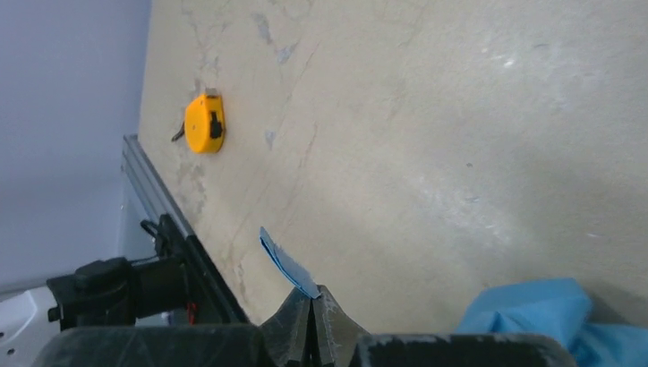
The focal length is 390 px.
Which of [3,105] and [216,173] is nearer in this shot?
[216,173]

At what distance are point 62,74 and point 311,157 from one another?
44.5 centimetres

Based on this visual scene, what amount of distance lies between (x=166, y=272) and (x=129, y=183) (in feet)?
0.885

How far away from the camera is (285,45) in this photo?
0.310 m

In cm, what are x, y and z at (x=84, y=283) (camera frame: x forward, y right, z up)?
(37.1, -23.4, -9.8)

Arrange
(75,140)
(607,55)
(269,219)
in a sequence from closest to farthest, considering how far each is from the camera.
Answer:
(607,55)
(269,219)
(75,140)

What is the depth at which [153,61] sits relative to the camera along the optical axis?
1.774 ft

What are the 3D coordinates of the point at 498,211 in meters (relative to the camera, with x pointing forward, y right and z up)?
(0.191, 0.086, -0.014)

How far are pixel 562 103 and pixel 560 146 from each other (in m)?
0.018

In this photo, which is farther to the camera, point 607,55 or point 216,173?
point 216,173

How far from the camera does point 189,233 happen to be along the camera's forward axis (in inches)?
19.22

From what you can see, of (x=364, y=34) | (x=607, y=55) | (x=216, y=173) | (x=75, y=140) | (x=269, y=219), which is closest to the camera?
(x=607, y=55)

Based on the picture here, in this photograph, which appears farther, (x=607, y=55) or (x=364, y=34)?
(x=364, y=34)

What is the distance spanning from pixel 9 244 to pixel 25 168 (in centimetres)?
14.9

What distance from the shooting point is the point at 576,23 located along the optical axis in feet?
0.527

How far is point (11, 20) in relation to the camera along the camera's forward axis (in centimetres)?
46.5

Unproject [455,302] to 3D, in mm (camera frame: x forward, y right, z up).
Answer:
(212, 72, -65)

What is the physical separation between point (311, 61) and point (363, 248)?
141 mm

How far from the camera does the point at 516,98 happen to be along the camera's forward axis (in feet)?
0.592

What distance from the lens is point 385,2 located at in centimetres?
23.2

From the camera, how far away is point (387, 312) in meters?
0.250

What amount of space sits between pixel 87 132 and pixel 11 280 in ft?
1.014

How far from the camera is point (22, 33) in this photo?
0.479 m
